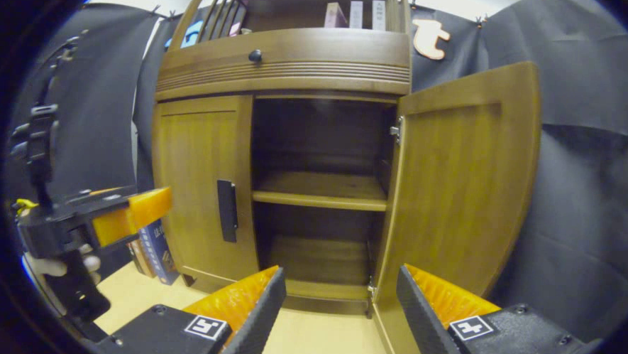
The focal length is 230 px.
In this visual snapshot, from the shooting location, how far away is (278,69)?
377mm

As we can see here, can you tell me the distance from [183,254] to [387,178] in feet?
1.788

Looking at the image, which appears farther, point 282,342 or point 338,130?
point 338,130

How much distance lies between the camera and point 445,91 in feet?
0.692

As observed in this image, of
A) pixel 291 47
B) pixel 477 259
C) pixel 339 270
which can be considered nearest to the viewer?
pixel 477 259

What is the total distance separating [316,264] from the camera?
62.9cm

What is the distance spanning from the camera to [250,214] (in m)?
0.449

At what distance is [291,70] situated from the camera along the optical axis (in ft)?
1.229

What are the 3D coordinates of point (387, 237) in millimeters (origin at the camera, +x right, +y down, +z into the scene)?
(133, 121, 394)

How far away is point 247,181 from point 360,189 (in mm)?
239

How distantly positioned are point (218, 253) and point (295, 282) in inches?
8.42

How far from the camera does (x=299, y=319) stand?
478 millimetres

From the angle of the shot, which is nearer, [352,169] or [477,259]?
[477,259]

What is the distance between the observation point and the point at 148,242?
511 millimetres

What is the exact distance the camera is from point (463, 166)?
193 mm

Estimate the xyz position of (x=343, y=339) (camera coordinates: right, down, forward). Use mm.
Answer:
(58, 418, 409)

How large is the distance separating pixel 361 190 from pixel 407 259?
0.216m
